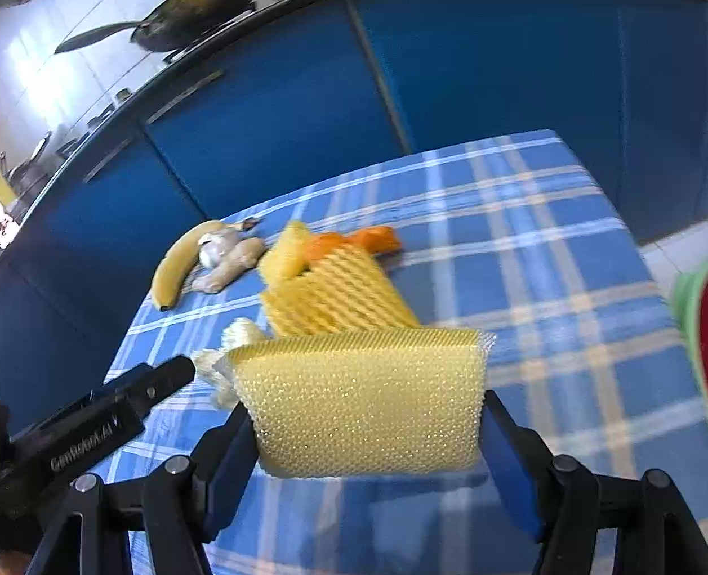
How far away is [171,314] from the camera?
0.366 m

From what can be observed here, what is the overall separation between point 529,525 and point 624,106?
76.1cm

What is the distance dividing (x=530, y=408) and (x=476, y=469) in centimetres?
4.3

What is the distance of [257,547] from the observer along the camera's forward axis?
154 millimetres

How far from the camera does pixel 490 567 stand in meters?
0.109

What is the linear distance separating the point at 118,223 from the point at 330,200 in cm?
49.5

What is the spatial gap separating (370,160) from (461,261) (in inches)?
14.67

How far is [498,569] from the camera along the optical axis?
107mm

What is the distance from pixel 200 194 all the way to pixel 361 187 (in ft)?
1.160

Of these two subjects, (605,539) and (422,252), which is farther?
(422,252)

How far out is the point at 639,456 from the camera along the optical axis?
109 mm

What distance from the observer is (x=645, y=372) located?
134 mm

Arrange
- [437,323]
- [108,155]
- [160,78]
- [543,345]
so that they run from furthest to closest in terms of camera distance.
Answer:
[108,155] > [160,78] > [437,323] > [543,345]

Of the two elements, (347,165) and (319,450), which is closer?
(319,450)

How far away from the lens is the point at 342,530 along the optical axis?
0.485 feet

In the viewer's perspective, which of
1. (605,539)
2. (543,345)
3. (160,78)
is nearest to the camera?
(605,539)

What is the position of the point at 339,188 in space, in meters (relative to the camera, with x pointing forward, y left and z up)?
(0.388, 0.018, 0.114)

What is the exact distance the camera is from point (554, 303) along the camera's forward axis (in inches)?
7.37

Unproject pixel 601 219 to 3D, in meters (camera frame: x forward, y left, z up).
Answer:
(0.213, -0.189, 0.056)

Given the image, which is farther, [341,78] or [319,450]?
[341,78]

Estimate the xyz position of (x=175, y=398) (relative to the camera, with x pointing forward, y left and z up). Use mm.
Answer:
(266, 160, -96)

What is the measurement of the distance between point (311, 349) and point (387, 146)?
508mm

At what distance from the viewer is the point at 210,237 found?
0.367 metres
